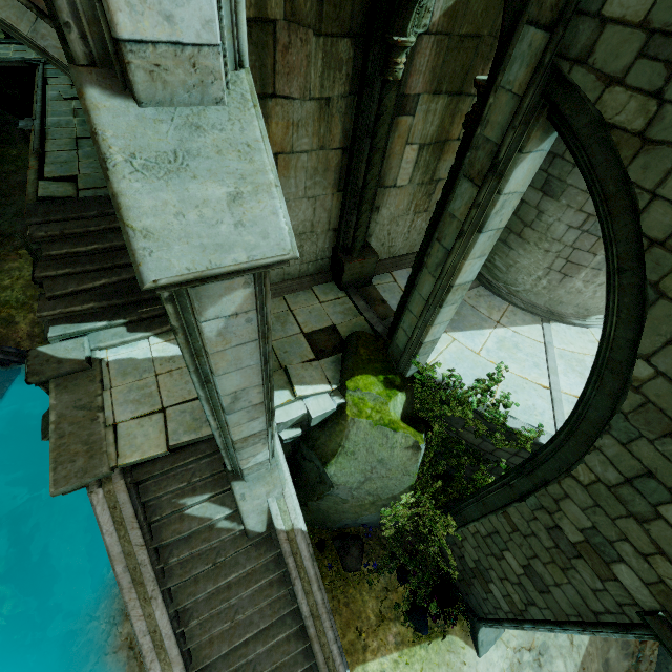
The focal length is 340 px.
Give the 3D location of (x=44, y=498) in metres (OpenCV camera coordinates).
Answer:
(-8.68, 4.83, 10.01)

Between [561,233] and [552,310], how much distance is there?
2272 millimetres

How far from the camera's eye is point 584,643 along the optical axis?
8.40 meters

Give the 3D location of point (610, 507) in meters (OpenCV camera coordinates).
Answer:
(3.28, 2.05, 4.01)

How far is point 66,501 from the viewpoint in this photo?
9984mm

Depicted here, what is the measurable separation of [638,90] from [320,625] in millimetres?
9157

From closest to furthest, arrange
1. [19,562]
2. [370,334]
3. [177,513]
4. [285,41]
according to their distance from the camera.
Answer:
[285,41] → [177,513] → [370,334] → [19,562]

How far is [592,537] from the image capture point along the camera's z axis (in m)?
4.33

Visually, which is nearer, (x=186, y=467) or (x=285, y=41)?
(x=285, y=41)

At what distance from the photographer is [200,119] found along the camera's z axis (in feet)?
6.22

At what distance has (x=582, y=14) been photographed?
2.98m

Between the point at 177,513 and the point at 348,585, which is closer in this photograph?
the point at 177,513

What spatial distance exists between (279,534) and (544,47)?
8010 mm

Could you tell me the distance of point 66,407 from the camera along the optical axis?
613 cm

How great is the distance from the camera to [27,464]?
1049 cm

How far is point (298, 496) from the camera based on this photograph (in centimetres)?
850

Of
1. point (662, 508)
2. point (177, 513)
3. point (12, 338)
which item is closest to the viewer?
point (662, 508)

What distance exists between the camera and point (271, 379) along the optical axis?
4246 mm

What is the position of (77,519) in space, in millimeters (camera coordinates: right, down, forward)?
(-7426, 5257, 9641)

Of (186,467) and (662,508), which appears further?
(186,467)

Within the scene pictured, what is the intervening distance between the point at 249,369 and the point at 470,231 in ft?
11.8

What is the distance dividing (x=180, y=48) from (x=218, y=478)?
21.2 feet

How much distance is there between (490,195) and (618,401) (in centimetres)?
282
